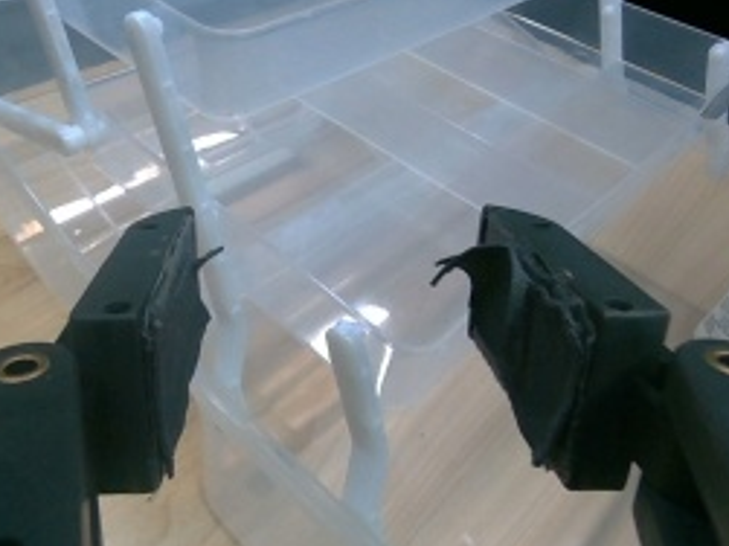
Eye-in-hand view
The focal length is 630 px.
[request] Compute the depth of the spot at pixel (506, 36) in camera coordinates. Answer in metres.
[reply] 0.379 metres.
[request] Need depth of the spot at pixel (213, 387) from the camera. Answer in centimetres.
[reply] 19.3 centimetres.
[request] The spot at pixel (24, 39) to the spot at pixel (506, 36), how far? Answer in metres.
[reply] 0.266 metres.
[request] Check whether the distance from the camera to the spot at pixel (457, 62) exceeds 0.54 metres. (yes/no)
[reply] No.
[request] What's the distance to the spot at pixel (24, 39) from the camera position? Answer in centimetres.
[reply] 29.6 centimetres.
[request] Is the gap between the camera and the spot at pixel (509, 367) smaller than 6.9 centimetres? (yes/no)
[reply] No.
